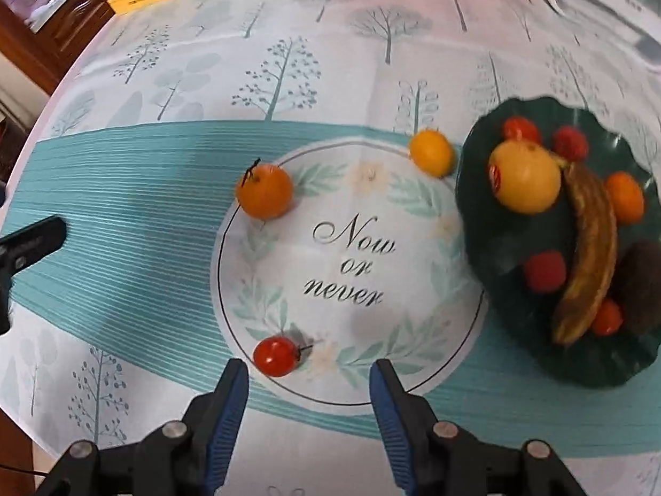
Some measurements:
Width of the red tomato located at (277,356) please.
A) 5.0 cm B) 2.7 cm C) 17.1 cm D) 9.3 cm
B
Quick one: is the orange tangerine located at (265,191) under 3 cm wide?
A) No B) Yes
A
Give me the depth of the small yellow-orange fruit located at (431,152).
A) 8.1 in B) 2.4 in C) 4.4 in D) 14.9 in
A
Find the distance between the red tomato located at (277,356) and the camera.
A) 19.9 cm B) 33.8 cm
A
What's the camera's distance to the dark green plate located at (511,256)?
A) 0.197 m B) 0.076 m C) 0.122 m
A
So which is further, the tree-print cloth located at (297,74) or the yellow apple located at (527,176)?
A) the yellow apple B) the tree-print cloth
B
